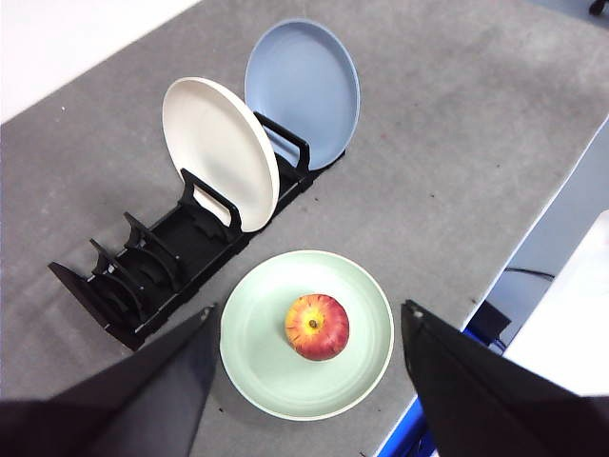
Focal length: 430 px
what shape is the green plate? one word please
round
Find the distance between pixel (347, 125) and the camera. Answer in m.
0.572 m.
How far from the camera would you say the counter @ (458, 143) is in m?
0.666 m.
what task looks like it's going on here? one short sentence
it looks like plates are being put into or taken out of a black rack.
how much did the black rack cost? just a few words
can't tell from the photo
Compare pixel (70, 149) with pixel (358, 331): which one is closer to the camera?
Pixel (358, 331).
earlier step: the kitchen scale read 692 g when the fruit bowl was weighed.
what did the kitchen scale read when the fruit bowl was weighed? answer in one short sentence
the scale read 692 g.
